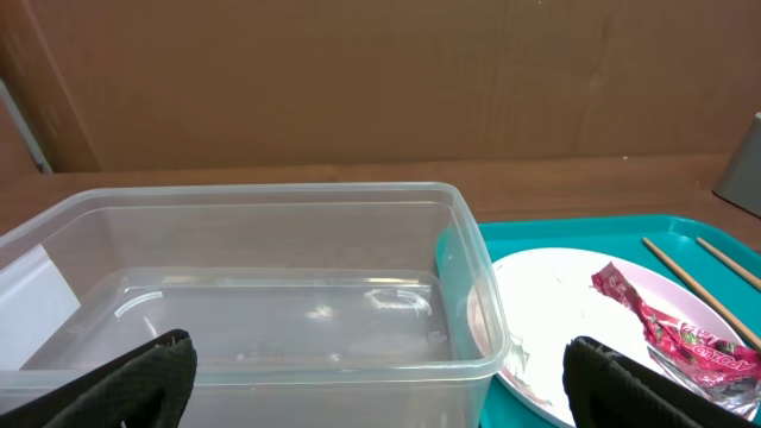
Lining the jaws up with the red wrapper at (719, 364) requires a translation of 22 cm to the right and 12 cm down.
Depth-wise, along the approach, the round white plate at (572, 263) lies in front of the fingers by 24 cm.
The lateral offset of the round white plate at (572, 263) from the gripper fingertips is 18 cm to the right.
Looking down the gripper's axis, the fingertips are behind the red wrapper at (719, 364) by 11 cm.
